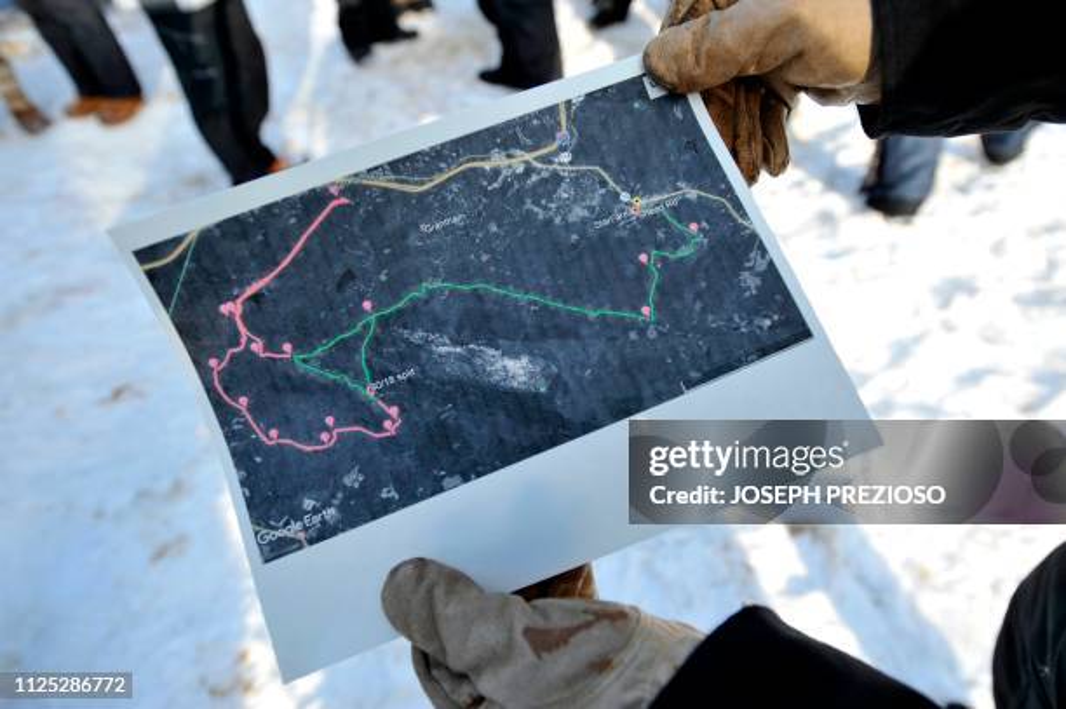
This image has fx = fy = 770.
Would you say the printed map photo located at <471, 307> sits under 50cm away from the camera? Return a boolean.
true
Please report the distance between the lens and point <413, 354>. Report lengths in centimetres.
35.5
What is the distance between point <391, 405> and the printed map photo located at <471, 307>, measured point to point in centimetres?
5.8
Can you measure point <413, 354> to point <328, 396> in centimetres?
4.4
